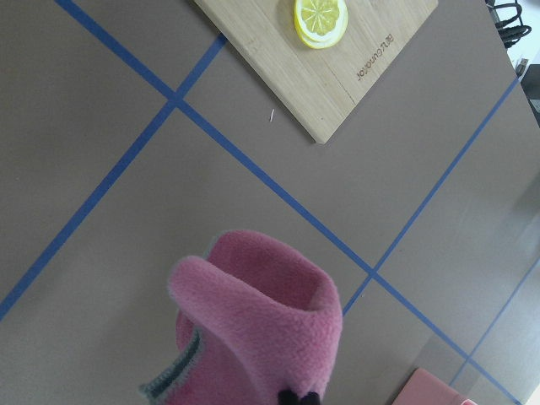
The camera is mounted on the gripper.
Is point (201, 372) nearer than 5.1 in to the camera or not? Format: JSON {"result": false}
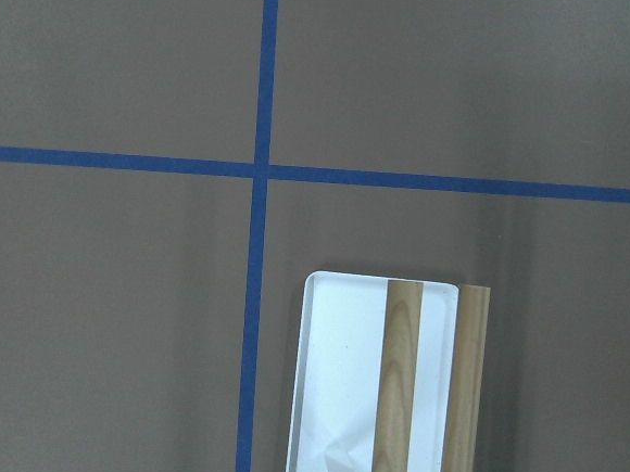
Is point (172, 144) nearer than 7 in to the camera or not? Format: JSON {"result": false}
